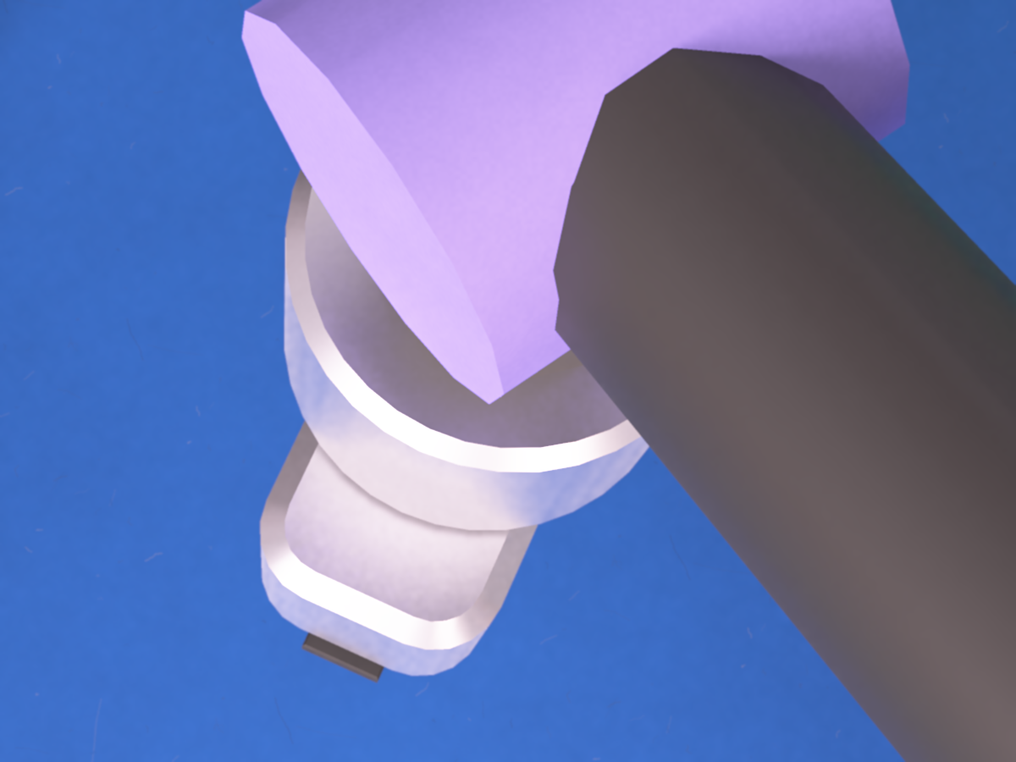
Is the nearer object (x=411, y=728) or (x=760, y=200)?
(x=760, y=200)

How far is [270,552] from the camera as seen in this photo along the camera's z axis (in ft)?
1.316

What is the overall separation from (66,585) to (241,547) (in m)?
0.106

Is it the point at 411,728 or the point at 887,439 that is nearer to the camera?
the point at 887,439

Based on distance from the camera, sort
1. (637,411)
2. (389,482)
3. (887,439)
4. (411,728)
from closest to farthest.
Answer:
(887,439) < (637,411) < (389,482) < (411,728)

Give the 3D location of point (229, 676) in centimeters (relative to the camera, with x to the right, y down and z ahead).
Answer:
(-16.3, 17.3, 132.6)

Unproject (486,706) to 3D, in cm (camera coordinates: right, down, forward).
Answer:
(-1.3, 19.0, 132.3)

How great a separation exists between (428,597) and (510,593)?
949mm

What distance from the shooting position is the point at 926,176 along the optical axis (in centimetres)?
142.5

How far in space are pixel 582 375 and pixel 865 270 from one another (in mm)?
111

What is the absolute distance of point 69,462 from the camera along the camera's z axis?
136.3 cm

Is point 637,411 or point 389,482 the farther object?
point 389,482

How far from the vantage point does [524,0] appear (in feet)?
0.848

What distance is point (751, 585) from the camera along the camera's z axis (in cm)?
134.7

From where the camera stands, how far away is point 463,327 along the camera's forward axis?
0.272 metres

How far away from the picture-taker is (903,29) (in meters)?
1.455

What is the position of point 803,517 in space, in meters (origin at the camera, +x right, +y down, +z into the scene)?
(0.031, 0.014, 0.240)

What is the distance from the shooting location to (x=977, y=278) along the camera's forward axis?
9.71 inches

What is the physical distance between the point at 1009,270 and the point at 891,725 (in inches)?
47.44

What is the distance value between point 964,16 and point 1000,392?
1.270 metres

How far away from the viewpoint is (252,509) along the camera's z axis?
53.40 inches

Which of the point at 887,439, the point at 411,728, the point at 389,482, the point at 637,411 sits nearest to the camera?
the point at 887,439

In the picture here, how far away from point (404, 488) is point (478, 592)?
0.030 meters
